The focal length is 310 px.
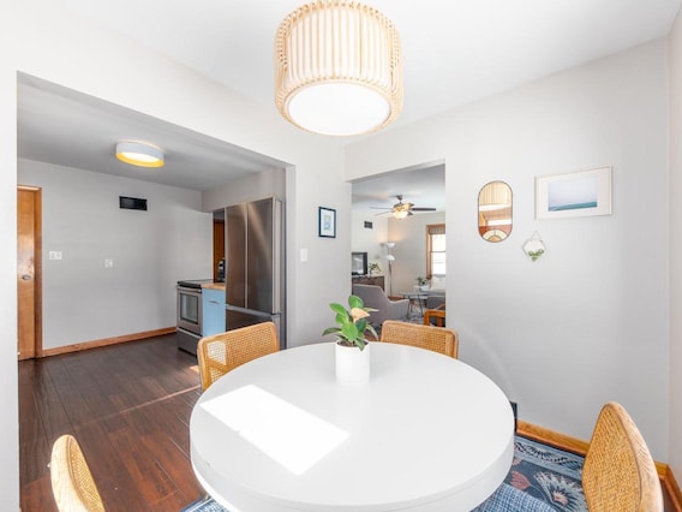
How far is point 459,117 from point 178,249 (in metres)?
4.44

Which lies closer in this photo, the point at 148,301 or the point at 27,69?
the point at 27,69

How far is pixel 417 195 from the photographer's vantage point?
5.72 meters

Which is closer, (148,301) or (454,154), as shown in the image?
(454,154)

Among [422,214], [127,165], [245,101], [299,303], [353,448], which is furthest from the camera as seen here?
[422,214]

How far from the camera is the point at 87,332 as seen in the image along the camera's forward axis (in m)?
4.09

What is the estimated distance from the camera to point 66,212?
394cm

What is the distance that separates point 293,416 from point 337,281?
7.32 feet

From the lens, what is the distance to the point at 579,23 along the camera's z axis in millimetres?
1532

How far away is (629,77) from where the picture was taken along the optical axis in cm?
170

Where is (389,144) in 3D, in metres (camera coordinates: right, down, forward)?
(0.45, -1.02, 2.81)

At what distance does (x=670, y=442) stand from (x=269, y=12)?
119 inches

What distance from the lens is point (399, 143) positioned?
2.75m

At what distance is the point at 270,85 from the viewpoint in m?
2.15

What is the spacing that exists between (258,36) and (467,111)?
1557mm

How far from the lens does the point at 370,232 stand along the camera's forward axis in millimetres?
8215

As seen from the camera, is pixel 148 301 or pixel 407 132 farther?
pixel 148 301

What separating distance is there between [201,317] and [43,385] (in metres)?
1.43

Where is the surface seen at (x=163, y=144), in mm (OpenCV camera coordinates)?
(-1756, -1103, 3107)

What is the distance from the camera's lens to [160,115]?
6.05ft

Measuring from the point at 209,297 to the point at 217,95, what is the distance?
89.3 inches

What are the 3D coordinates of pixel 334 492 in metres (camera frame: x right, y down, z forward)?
(-0.01, 0.47, 0.61)

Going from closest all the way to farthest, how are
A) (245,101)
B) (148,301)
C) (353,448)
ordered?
1. (353,448)
2. (245,101)
3. (148,301)
